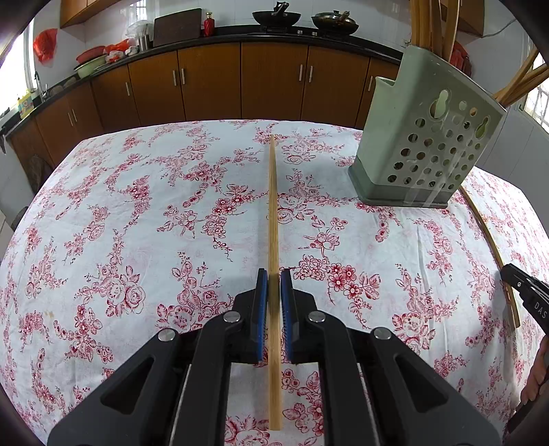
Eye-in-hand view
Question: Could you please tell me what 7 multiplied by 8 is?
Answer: 7 multiplied by 8 is 56.

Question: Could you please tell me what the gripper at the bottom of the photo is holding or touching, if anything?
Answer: A thin wooden stick.

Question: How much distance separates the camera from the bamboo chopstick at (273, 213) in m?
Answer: 0.154

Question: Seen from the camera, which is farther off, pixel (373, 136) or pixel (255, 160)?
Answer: pixel (255, 160)

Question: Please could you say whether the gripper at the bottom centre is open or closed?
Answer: Its fingers are nearly closed, with just a narrow gap between them.

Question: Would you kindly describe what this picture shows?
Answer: A kitchen scene with a red-and-white floral surface in front, a pale green perforated holder full of wooden utensils, dark gripper fingers at the edges, and brown cabinets under a dark counter with pans in the background.

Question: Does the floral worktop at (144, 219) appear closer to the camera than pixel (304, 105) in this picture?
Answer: Yes.

